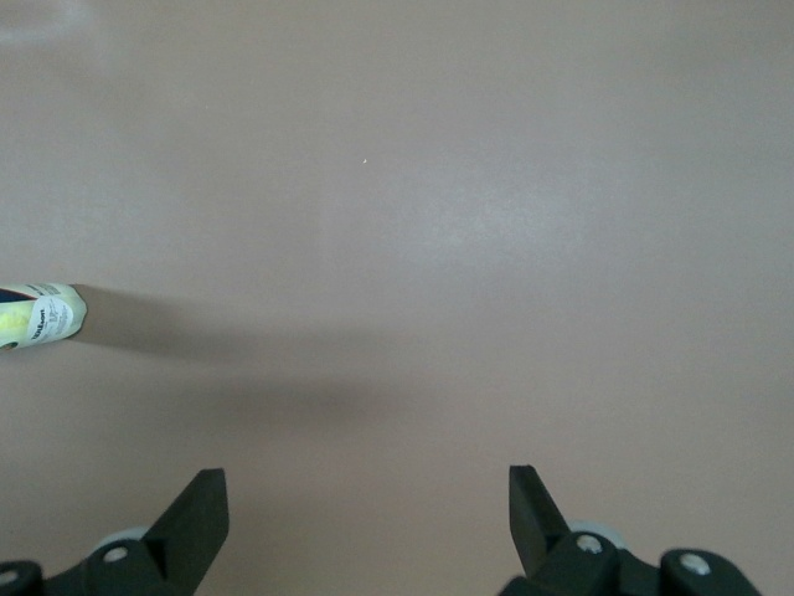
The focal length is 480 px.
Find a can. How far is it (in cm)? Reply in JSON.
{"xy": [40, 313], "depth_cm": 53.4}
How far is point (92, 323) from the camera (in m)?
0.622
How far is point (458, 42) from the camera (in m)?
0.591
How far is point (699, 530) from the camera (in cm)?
63.5
